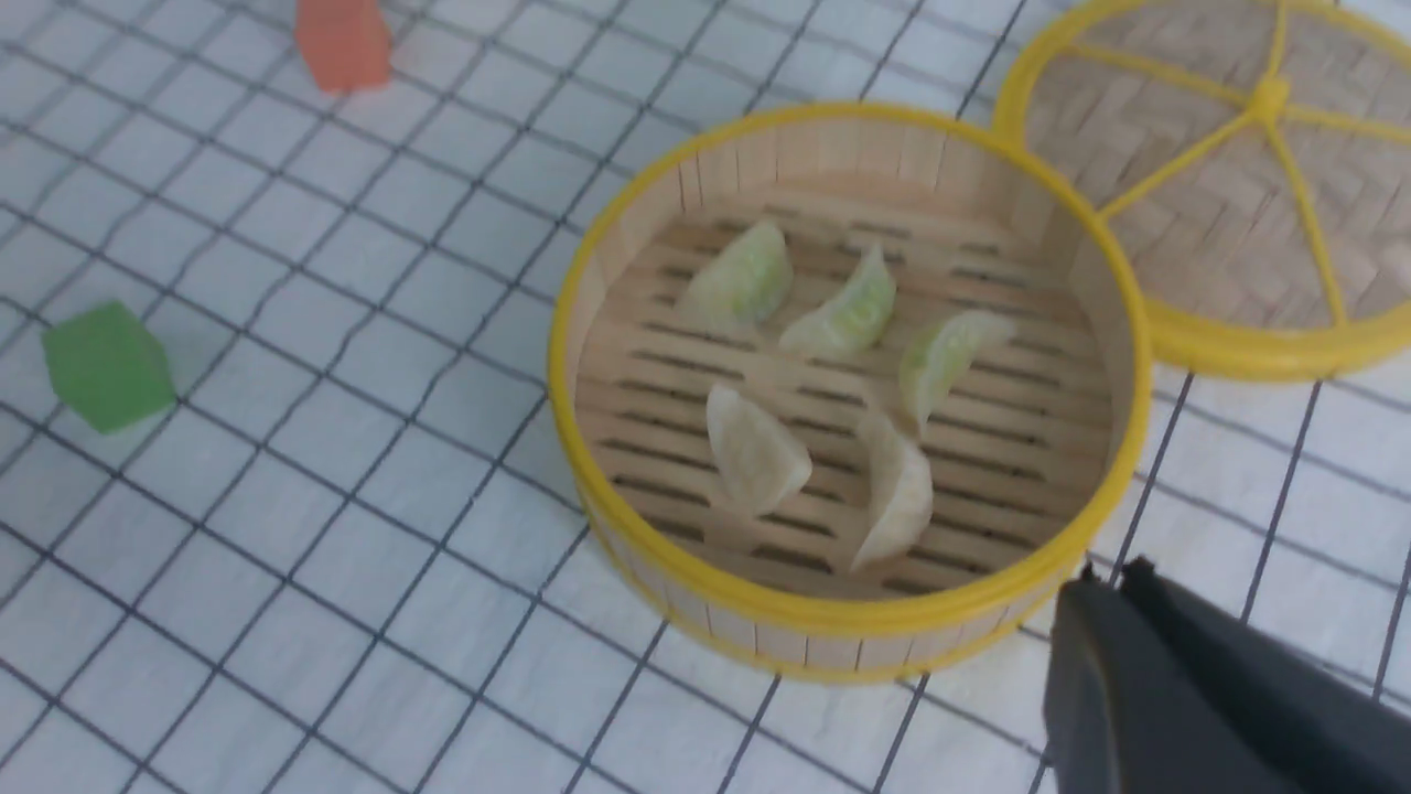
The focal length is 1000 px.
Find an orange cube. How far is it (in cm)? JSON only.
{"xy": [344, 44], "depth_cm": 52.6}
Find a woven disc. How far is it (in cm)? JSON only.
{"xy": [1191, 165], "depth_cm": 43.2}
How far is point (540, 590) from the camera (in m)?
0.402
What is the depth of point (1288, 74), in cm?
44.7
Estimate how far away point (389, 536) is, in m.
0.424
